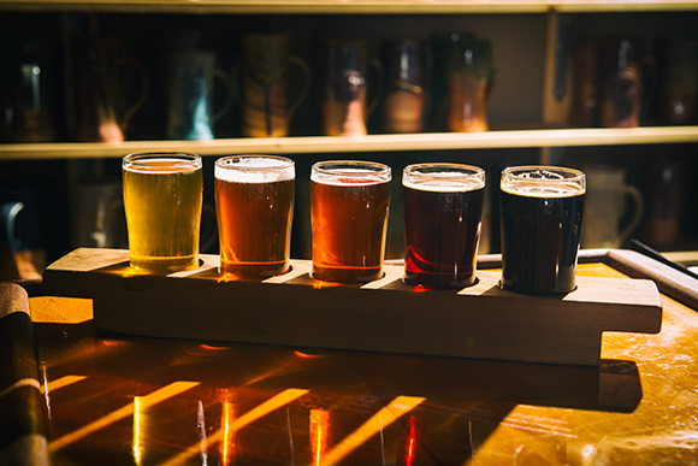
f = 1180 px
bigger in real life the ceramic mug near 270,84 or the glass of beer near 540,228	The ceramic mug.
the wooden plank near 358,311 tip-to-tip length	43.4 cm.
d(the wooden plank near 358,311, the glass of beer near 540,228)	14.1 cm.
